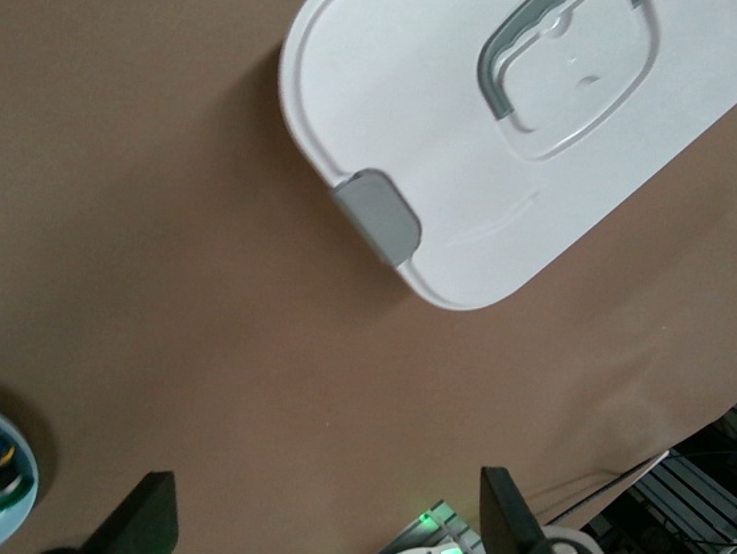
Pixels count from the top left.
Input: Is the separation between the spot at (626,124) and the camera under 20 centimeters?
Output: no
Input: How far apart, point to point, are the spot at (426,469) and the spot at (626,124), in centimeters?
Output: 45 centimeters
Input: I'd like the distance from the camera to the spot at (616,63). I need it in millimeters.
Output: 358 millimeters
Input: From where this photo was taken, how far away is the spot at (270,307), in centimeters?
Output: 48 centimeters
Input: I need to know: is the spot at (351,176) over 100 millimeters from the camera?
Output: yes
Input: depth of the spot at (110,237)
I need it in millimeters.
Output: 414 millimeters
